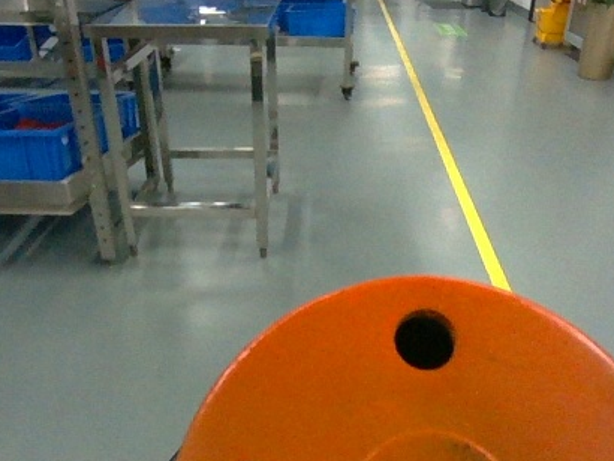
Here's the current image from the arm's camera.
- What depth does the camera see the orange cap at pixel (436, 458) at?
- 0.073 meters
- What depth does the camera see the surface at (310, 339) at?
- 0.079 meters
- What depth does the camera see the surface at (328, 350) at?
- 0.078 meters
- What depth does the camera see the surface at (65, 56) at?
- 1.770 meters
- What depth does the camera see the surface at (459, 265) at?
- 2.144 meters
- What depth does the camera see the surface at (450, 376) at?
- 0.076 meters
